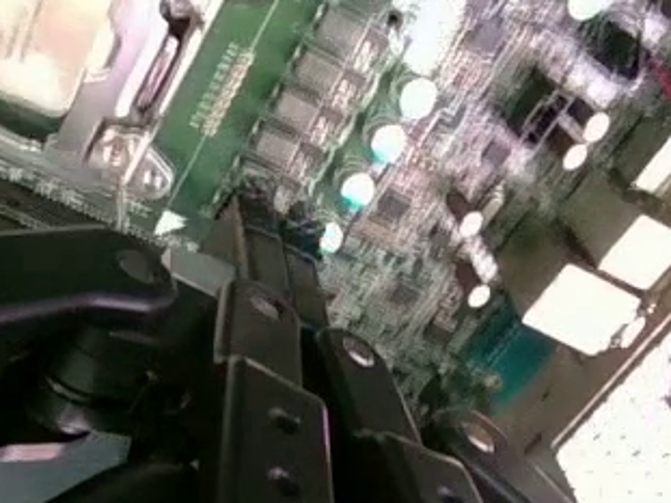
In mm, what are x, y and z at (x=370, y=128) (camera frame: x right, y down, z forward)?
(8, -29, 212)

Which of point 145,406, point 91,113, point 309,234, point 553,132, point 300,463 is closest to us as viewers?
point 300,463

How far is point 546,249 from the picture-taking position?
220 mm

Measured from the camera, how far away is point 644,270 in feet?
0.690

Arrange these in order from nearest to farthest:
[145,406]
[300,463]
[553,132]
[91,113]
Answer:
[300,463]
[145,406]
[91,113]
[553,132]

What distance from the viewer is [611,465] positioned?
0.679 feet

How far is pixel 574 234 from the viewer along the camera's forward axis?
221 millimetres

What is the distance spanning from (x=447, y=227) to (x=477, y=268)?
1.5cm

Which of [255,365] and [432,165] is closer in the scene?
[255,365]

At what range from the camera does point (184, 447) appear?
0.308 ft

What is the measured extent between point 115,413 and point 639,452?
137 millimetres

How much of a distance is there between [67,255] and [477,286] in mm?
144

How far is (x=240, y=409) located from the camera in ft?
0.290

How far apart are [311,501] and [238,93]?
0.461 ft

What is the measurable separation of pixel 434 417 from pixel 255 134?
0.102 m

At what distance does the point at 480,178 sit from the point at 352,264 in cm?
3.9

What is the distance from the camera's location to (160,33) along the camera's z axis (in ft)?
0.623

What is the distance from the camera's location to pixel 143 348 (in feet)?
0.345

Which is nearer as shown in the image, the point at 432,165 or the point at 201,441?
the point at 201,441

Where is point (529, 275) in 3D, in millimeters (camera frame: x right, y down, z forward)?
(47, 6, 220)

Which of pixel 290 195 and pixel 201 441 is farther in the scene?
pixel 290 195

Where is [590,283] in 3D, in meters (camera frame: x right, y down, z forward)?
(0.058, 0.008, 0.209)

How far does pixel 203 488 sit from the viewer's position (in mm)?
80
